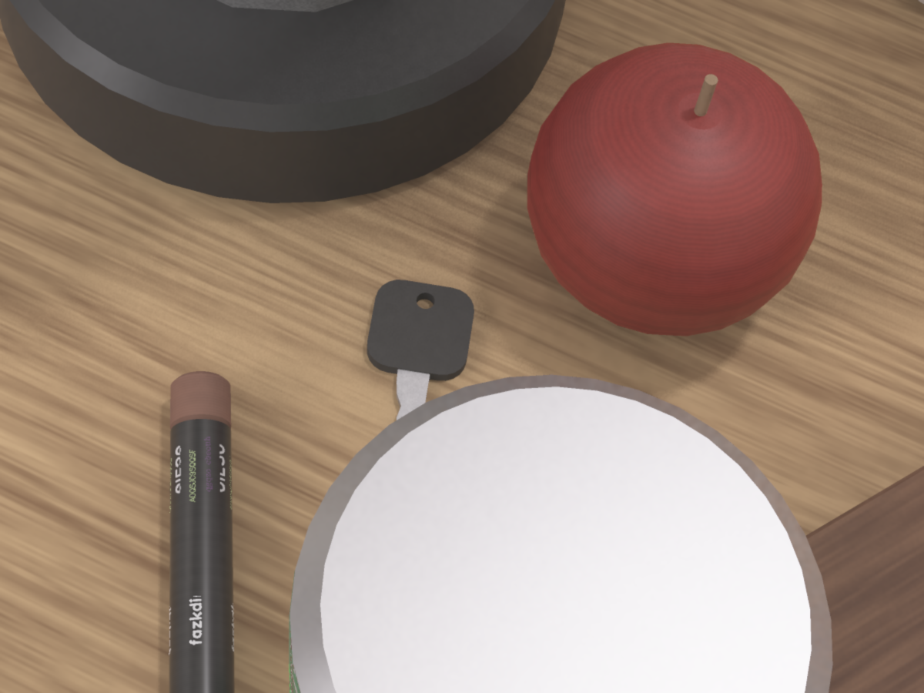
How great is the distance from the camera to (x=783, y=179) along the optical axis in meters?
0.344

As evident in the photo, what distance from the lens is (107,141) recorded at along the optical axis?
384 mm

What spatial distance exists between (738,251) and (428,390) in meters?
0.073

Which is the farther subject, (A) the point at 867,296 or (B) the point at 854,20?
(B) the point at 854,20

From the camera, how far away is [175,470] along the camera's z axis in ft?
1.141

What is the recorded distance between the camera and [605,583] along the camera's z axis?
237 millimetres

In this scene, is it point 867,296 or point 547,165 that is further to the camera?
point 867,296

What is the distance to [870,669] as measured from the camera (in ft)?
1.062

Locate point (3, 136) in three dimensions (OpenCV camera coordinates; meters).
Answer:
(-0.102, -0.047, 0.393)

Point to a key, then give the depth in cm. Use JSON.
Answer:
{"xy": [419, 336], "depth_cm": 37.5}

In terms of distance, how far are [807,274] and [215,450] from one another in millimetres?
139

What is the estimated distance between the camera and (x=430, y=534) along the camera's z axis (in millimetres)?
238

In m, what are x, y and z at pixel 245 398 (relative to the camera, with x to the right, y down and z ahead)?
(-0.045, 0.011, 0.368)

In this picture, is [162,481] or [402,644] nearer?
[402,644]

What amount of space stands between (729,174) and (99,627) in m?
0.150

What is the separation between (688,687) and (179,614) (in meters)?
0.132

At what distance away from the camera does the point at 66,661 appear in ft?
1.109

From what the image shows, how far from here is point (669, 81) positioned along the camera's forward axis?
34.7cm
